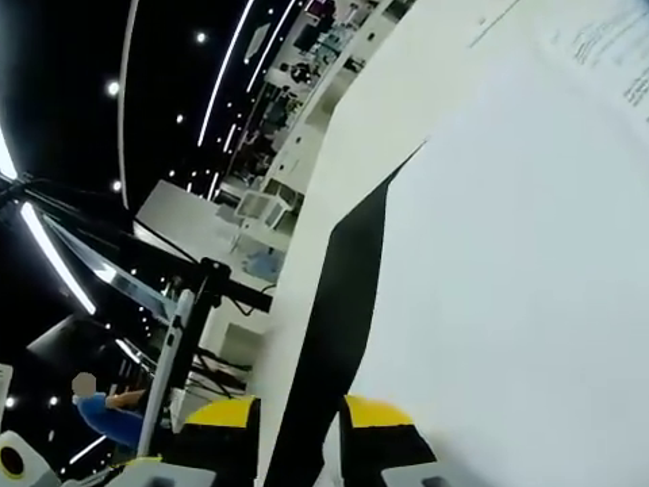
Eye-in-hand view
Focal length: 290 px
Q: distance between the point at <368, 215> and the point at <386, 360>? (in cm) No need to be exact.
15cm
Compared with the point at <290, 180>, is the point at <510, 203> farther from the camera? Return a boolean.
false
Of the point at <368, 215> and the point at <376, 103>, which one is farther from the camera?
the point at <376, 103>
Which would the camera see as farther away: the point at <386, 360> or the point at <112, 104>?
the point at <112, 104>
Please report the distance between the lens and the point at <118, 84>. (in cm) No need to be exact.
201cm
